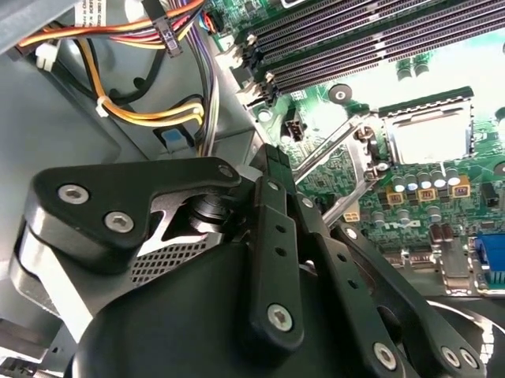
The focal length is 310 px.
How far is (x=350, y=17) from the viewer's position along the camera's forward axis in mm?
130

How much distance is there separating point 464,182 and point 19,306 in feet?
0.816

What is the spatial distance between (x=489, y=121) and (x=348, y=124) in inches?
2.72

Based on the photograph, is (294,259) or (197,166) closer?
(294,259)

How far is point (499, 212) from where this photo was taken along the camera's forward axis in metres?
0.202

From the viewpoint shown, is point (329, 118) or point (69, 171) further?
point (329, 118)

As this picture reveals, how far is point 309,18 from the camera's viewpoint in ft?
0.436

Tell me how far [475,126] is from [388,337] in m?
0.141

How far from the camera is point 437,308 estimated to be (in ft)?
0.669

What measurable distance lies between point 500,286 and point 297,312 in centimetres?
22.2

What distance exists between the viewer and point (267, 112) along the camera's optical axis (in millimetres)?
180

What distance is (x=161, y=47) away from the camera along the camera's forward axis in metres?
0.128

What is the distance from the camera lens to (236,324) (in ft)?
0.214

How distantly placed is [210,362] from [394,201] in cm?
18.1

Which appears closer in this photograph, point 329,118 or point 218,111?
point 329,118

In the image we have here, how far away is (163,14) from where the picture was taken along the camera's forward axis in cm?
11.0

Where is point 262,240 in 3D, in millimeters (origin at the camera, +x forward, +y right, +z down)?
(84, 3, 14)

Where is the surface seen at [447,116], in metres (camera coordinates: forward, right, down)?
(0.153, 0.097, -0.035)

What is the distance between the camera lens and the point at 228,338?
62 millimetres

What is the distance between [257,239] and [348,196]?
0.147 m

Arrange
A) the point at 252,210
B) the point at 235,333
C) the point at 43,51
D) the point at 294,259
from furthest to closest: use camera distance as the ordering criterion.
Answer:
the point at 43,51 > the point at 252,210 > the point at 294,259 > the point at 235,333

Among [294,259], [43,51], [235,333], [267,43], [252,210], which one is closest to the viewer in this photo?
[235,333]

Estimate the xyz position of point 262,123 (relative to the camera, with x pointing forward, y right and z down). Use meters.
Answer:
(0.189, 0.007, -0.039)
